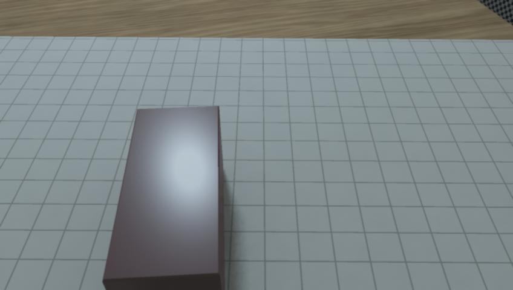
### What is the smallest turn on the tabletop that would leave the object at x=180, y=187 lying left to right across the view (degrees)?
86°.

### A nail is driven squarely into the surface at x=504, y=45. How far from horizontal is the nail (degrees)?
90°.

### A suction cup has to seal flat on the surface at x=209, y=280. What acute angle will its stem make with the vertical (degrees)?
90°.

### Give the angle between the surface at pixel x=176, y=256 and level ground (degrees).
0°.

